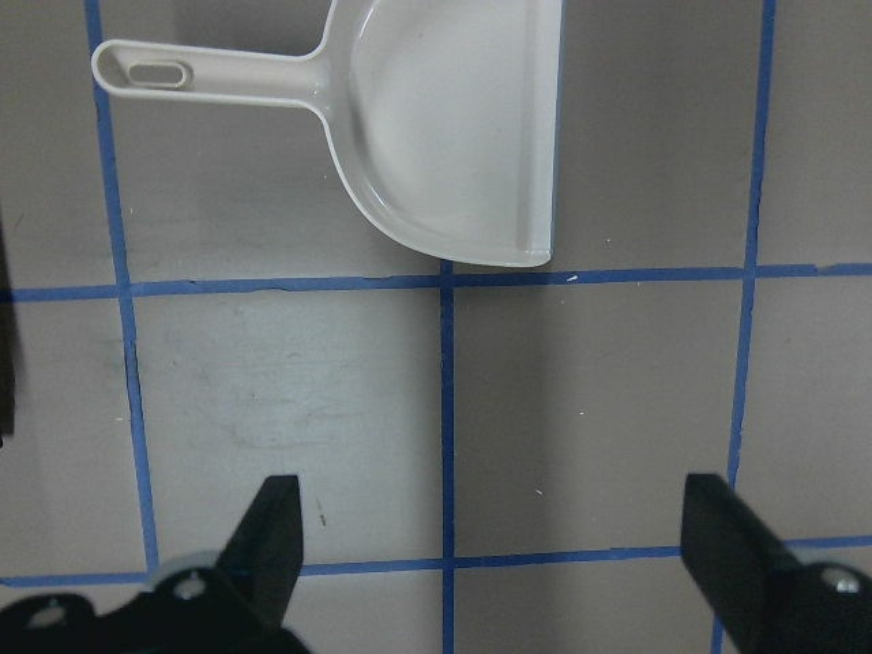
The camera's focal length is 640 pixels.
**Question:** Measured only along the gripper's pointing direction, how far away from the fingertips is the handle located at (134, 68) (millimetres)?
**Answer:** 228

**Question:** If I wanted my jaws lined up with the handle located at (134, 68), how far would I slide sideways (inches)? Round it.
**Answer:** left: 8

